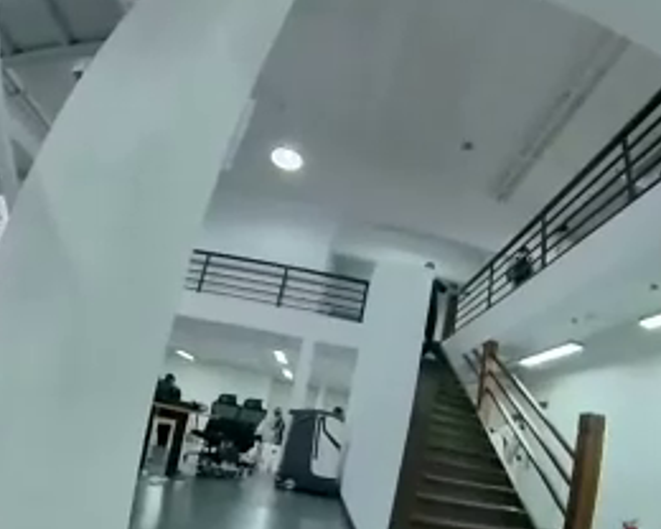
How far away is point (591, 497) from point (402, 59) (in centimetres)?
484.9

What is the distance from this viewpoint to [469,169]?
5.91m

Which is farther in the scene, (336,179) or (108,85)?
(336,179)

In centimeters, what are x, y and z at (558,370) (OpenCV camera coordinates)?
(288.6, 119.0, 427.7)

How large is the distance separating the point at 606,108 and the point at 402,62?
237.4 centimetres

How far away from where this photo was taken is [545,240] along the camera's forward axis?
383.7 cm

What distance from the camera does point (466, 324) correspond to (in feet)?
16.55

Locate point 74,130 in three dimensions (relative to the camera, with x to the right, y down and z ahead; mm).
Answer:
(-399, -234, 566)

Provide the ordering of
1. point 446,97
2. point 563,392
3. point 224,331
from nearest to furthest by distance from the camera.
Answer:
1. point 563,392
2. point 446,97
3. point 224,331

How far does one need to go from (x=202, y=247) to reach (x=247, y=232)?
32.04 inches

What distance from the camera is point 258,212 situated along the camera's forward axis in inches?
266.89

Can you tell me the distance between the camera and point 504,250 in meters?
4.73

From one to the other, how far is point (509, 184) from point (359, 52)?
295.9 centimetres

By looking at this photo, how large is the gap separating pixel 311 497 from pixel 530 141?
5365 millimetres

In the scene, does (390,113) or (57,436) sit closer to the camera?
(57,436)

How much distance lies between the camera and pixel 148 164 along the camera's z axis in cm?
61.3

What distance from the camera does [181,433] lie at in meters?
3.57

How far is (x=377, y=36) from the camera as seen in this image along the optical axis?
14.443ft

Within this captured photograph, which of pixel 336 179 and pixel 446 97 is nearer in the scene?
pixel 446 97

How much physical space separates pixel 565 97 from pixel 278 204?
4.57 m

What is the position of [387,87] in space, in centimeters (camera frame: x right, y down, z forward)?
(71.3, -229.4, 498.9)

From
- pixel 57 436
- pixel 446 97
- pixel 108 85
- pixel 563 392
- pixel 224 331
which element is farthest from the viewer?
pixel 224 331

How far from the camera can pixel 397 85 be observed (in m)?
4.92
